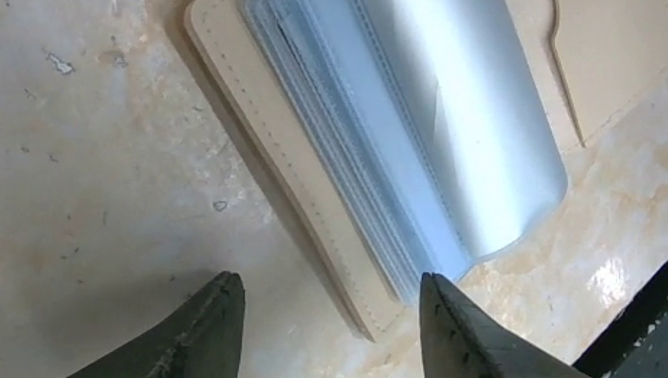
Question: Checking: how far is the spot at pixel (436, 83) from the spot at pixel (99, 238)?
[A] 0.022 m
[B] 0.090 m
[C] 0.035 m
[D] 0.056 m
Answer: [B]

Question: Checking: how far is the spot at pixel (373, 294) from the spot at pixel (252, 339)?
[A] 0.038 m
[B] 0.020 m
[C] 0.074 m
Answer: [A]

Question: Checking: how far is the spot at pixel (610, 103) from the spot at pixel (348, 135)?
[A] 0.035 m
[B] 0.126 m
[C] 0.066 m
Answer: [B]

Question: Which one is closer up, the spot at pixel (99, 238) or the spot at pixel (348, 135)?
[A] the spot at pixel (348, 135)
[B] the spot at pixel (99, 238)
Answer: [B]

